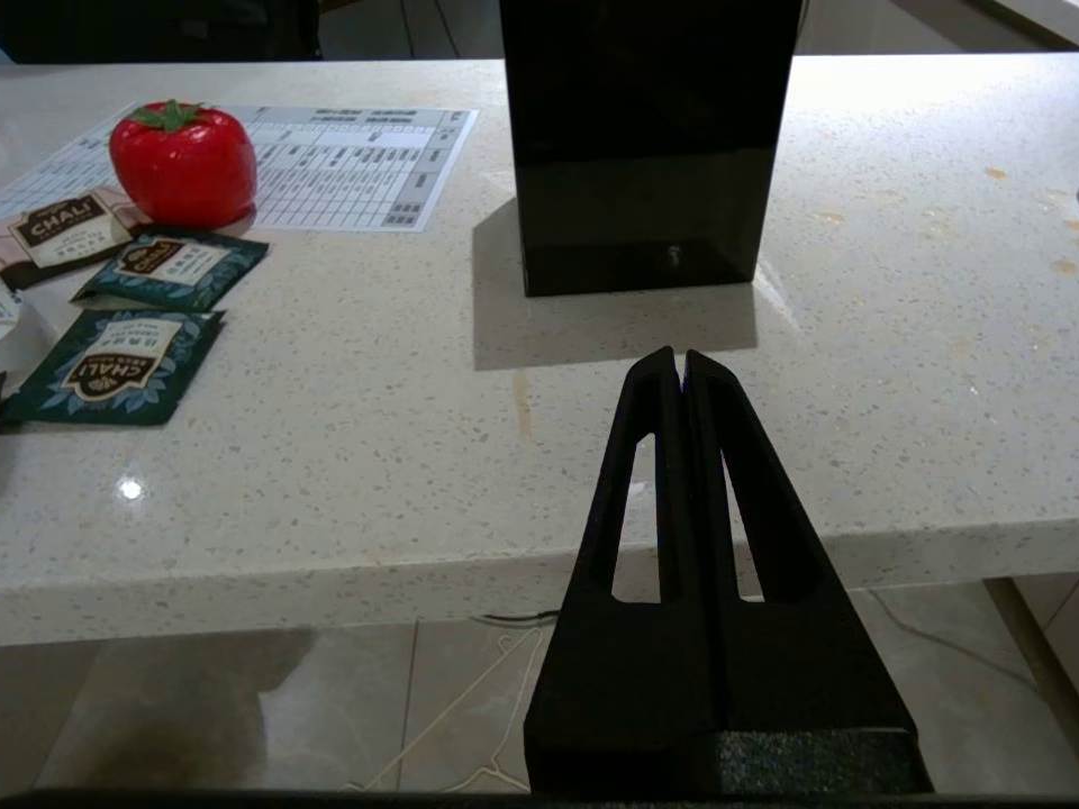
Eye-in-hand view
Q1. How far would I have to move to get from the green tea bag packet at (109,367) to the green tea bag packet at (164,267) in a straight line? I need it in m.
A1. 0.088 metres

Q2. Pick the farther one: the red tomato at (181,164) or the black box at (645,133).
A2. The red tomato

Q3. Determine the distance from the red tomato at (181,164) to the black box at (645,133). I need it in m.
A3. 0.278 metres

